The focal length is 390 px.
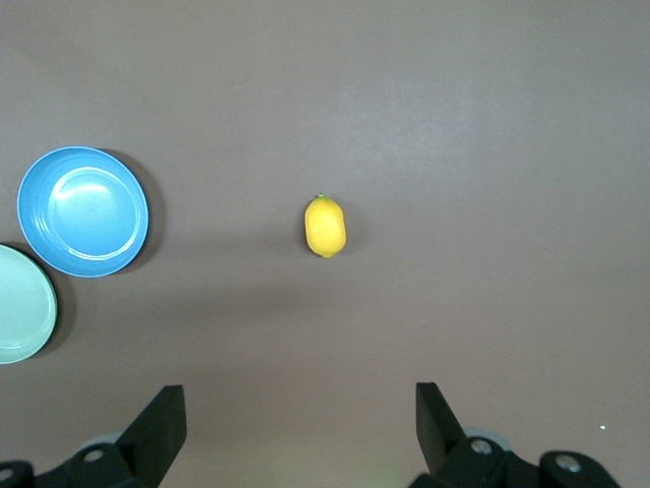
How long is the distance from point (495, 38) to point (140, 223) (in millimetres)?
591

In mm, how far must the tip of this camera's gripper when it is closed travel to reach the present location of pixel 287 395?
537

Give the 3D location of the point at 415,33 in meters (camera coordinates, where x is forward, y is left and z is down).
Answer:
(0.561, -0.127, -0.305)

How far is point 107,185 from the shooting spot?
597 millimetres

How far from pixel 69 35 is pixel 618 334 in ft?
3.167

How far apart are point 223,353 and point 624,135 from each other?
2.315ft

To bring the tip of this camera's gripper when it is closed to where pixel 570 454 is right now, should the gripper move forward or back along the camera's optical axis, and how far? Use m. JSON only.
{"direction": "back", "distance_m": 0.066}

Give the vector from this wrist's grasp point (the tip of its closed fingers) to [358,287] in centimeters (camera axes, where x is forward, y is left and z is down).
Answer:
(46.3, -5.9, 0.6)

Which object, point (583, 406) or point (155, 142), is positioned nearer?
point (155, 142)

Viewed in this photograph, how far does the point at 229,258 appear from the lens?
62.4 centimetres

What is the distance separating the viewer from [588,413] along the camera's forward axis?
2.152 ft

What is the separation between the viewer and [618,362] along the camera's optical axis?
63.9 centimetres

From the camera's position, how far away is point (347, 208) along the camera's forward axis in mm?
606

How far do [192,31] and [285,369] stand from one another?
0.541 m

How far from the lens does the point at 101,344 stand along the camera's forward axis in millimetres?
653

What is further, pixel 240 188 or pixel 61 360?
pixel 61 360

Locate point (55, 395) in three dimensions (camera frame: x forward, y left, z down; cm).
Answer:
(67.1, 46.9, 25.9)

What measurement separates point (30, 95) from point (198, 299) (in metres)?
0.397

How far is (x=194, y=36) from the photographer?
56.8 cm

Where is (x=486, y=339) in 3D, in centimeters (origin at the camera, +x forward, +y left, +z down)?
(63.7, -26.0, 15.2)

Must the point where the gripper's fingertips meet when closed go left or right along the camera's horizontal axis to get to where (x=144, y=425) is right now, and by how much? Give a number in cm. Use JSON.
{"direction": "left", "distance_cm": 4.5}

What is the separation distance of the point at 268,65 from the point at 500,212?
1.353ft

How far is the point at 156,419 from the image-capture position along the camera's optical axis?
0.124 m

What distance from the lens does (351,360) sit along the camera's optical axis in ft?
2.127

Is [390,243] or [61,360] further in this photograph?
[61,360]
